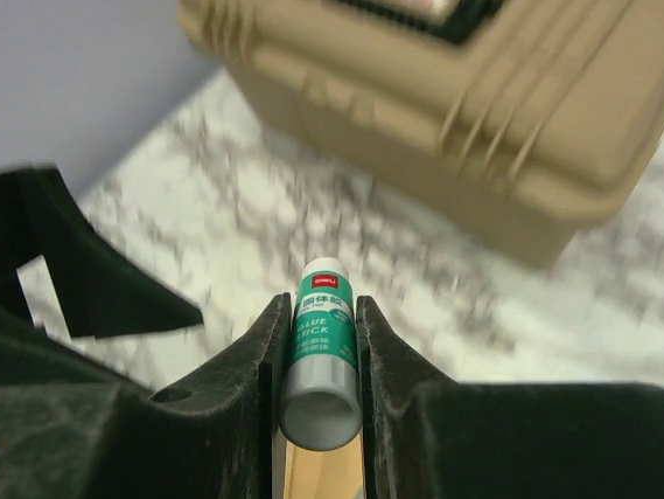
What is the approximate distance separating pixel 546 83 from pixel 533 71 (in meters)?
0.013

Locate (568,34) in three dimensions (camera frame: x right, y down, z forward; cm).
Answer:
(16.7, -15.1, 31.1)

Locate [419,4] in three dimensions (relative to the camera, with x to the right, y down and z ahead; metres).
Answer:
(0.073, -0.204, 0.374)

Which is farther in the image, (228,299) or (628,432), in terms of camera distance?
(228,299)

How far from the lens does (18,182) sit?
0.239 meters

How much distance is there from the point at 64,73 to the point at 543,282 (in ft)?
2.025

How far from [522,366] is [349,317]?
0.363m

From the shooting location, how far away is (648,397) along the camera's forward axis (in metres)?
0.032

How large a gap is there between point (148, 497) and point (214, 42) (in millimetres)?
451

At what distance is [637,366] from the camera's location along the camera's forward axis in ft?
1.356

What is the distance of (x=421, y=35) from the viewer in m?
0.342

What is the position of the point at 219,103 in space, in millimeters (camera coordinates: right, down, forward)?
(-161, -210, 659)

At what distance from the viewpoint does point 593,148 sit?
0.906 ft

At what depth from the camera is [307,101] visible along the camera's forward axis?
0.418m

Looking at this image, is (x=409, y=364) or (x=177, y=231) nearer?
(x=409, y=364)

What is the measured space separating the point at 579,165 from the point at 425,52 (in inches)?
5.39

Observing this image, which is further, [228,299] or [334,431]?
[228,299]

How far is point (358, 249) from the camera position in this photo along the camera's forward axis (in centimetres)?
52.1

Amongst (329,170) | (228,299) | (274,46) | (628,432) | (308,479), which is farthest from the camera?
(329,170)

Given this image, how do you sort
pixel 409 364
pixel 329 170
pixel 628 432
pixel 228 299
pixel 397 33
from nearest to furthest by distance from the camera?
1. pixel 628 432
2. pixel 409 364
3. pixel 397 33
4. pixel 228 299
5. pixel 329 170

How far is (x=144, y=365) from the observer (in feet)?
1.715

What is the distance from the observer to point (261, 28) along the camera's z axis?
395 mm
